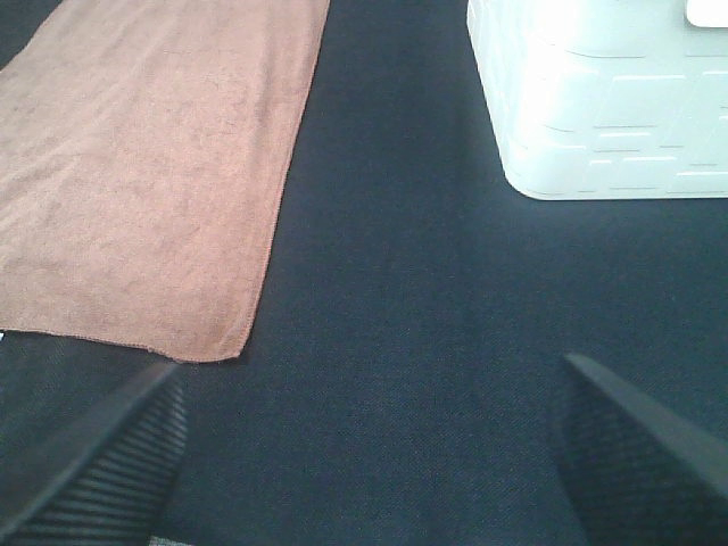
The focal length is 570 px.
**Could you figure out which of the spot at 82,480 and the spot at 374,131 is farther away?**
the spot at 374,131

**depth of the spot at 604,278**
423 mm

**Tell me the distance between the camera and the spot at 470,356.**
385 mm

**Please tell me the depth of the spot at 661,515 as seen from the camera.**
83 mm

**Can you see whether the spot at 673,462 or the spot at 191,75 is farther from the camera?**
the spot at 191,75

